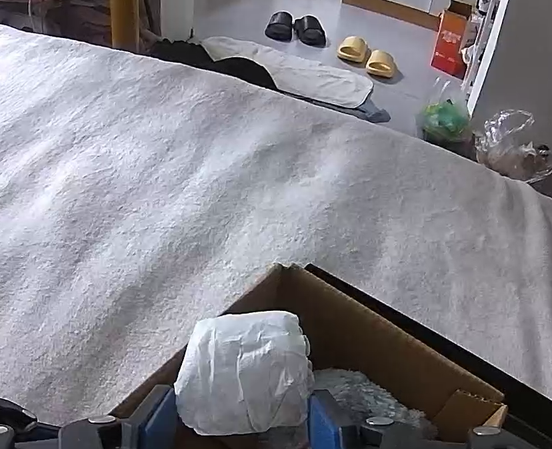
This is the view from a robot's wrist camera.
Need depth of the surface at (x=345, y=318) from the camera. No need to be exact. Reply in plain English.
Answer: About 10 inches.
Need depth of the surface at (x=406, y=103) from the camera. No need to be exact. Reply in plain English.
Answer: About 61 inches.
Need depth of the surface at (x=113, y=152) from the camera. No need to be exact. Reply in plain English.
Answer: About 19 inches.
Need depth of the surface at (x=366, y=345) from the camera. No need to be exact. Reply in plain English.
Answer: About 10 inches.
